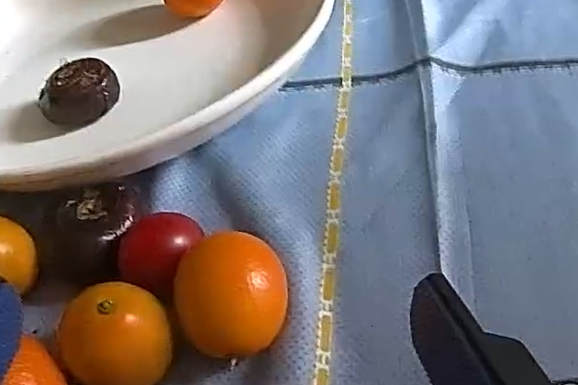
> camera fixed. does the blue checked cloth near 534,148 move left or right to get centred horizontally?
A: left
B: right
A
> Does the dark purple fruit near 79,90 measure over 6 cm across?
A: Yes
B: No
B
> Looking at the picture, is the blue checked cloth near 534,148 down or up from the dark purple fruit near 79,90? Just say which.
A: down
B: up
A
